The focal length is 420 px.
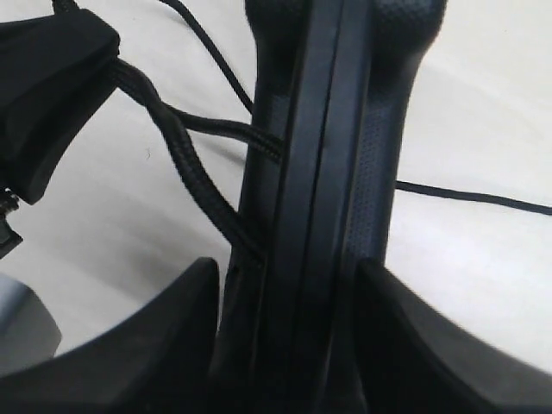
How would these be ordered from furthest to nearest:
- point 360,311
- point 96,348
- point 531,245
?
point 531,245 → point 360,311 → point 96,348

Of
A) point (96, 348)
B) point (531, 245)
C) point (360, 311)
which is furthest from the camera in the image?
point (531, 245)

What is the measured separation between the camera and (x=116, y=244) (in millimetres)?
334

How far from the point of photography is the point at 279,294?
0.10 meters

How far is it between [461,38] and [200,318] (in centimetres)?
32.1

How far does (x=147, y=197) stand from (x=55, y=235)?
0.08 meters

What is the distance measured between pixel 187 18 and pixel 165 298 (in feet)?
0.98

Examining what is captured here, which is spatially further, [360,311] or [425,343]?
[360,311]

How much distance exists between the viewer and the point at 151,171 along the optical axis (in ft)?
1.10

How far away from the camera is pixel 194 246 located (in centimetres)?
33.2

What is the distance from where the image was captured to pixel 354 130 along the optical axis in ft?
0.34

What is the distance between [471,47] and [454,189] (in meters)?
0.11

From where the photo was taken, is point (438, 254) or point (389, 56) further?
point (438, 254)

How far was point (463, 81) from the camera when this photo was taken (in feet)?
1.08

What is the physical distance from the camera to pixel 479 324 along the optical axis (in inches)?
12.68

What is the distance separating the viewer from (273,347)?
0.335 ft

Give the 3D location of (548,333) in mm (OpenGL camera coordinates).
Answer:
(204, -107, -320)

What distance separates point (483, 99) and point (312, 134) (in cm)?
27.7

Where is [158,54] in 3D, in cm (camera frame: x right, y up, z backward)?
(-9.3, 10.8, -34.0)

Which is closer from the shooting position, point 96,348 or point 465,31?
point 96,348

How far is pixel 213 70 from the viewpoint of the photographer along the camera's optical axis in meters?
0.34

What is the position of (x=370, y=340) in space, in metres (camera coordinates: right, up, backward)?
(0.022, -0.035, -0.100)

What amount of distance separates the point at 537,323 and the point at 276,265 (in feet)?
1.00
